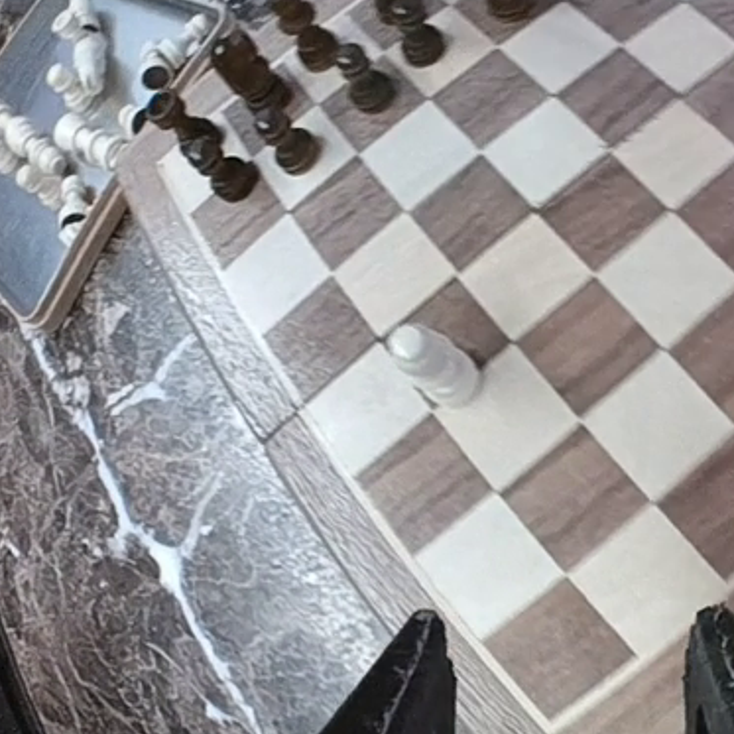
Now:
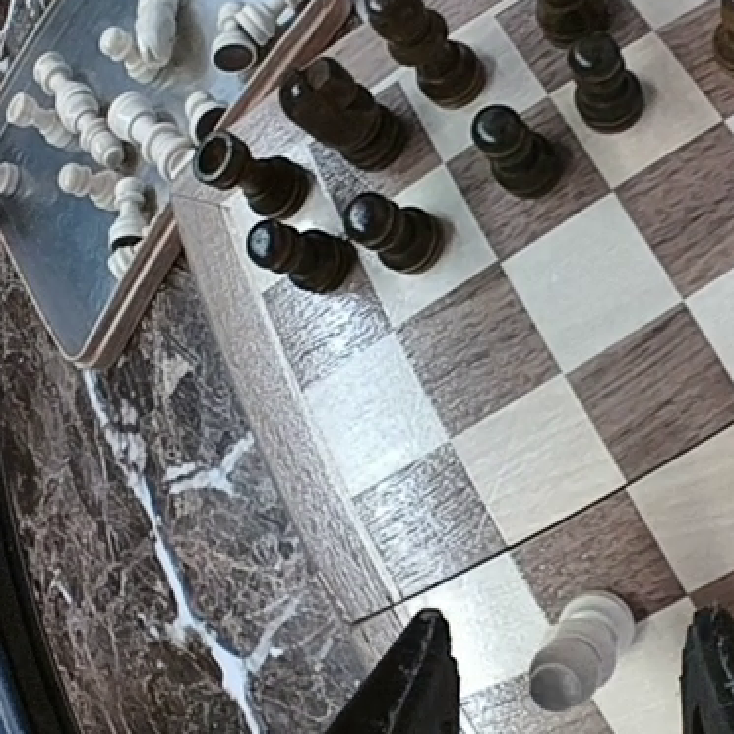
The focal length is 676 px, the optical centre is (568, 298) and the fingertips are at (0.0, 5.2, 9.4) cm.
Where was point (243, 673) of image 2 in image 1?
[177, 562]
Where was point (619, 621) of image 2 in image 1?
[466, 371]
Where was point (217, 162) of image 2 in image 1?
[161, 108]
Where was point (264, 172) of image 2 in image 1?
[193, 124]
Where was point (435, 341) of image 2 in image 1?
[318, 212]
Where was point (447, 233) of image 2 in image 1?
[322, 145]
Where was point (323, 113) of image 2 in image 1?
[237, 64]
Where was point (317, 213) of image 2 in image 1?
[231, 149]
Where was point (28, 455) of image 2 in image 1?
out of view
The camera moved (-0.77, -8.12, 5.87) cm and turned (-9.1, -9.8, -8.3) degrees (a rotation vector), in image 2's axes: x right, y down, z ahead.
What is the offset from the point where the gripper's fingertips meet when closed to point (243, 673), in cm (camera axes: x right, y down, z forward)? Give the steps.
In image 1: (177, 562)
Lens distortion: too large to triangulate
Depth by eye ≈ 18.1 cm
Right of the camera ≈ -10.7 cm
Down from the camera ≈ 12.4 cm
From the fingertips = (right, down, depth) − fingertips = (-10.7, 12.4, 18.1) − (0.0, 5.2, 9.4) = (-10.7, 7.2, 8.7) cm
If I closed now, would that point be between the fingertips? no
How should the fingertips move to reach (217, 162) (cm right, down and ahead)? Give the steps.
In image 1: (161, 108)
Lens distortion: too large to triangulate
Depth by eye ≈ 14.5 cm
Right of the camera ≈ -8.4 cm
Down from the camera ≈ -3.3 cm
From the fingertips = (right, down, depth) − fingertips = (-8.4, -3.3, 14.5) − (0.0, 5.2, 9.4) = (-8.4, -8.5, 5.1) cm
If I closed now, would that point be between the fingertips? no
